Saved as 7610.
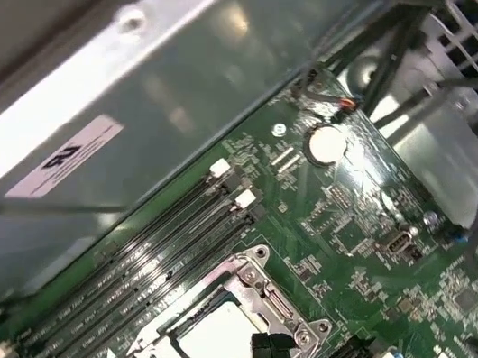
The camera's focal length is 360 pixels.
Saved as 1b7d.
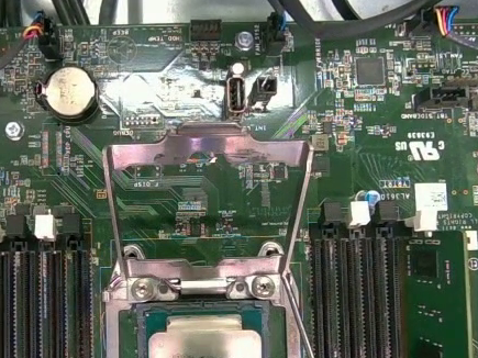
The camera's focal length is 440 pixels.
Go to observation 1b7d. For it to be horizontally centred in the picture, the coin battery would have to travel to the right.
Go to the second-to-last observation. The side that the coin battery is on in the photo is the right.
